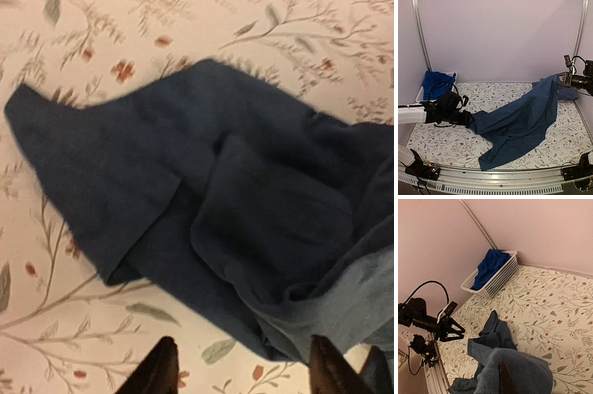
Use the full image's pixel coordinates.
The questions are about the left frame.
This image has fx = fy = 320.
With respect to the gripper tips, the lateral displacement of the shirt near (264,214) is 1.3 cm right.
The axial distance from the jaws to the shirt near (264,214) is 10.6 cm.
